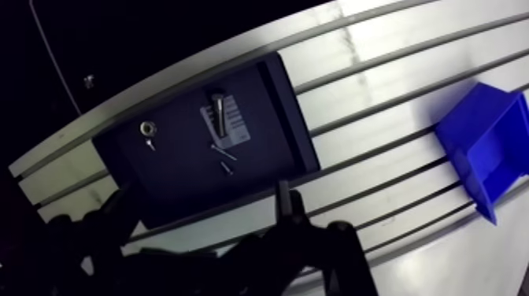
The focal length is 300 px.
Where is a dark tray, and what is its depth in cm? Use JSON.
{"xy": [190, 187], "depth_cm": 33.4}
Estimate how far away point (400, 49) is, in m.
0.29
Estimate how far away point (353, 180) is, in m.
0.34
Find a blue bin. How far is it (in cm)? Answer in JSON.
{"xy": [482, 131], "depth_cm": 24.8}
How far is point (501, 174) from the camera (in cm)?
33.6
